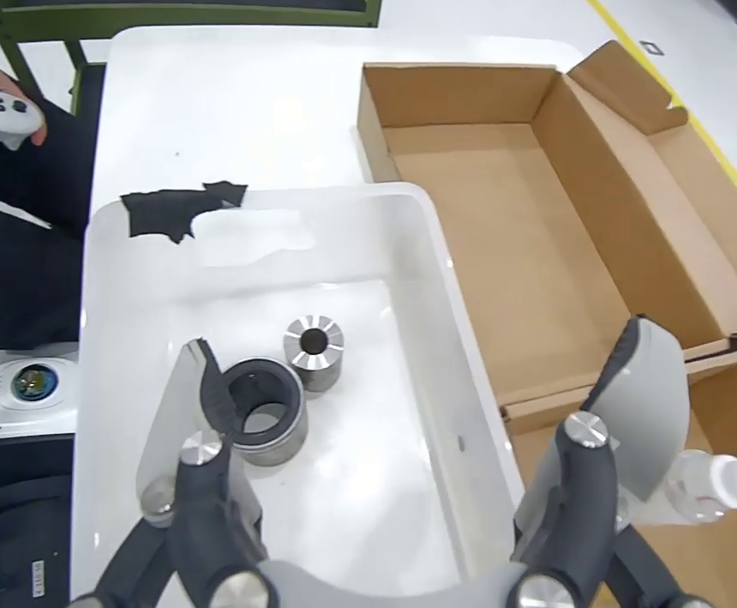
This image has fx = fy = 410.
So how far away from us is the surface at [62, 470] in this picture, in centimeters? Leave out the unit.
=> 55
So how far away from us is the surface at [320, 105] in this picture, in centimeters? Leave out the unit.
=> 45
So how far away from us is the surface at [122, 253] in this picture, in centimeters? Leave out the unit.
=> 26
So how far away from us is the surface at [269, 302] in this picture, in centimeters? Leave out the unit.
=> 33
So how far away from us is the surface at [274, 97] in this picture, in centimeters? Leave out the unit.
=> 44
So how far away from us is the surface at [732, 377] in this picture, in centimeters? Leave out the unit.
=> 28
